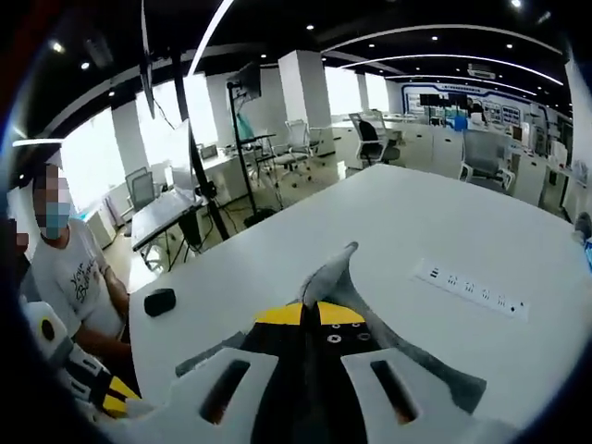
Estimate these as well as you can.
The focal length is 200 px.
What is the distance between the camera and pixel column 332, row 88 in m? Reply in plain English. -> The distance between the lens and pixel column 332, row 88 is 4.46 m.
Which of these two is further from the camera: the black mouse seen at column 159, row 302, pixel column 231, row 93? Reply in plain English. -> Between the black mouse seen at column 159, row 302 and pixel column 231, row 93, the object deeper in the scene is pixel column 231, row 93.
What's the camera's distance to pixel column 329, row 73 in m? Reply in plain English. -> The estimated depth of pixel column 329, row 73 from the camera is 4.31 m.
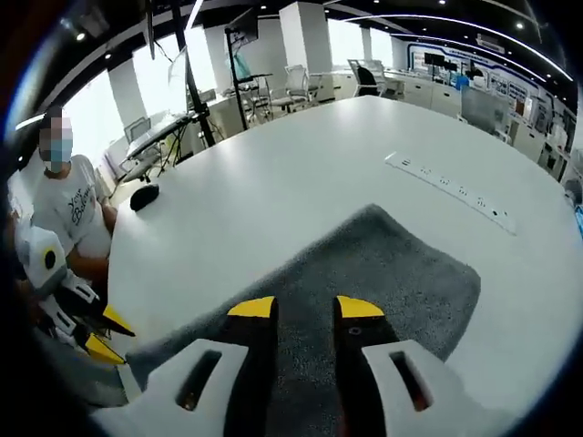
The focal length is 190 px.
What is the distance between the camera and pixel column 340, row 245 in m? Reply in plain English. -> The distance between the lens and pixel column 340, row 245 is 0.21 m.
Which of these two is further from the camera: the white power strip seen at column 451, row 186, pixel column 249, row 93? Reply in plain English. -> Between the white power strip seen at column 451, row 186 and pixel column 249, row 93, the object deeper in the scene is pixel column 249, row 93.
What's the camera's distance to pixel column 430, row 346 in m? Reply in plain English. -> The estimated depth of pixel column 430, row 346 from the camera is 0.11 m.
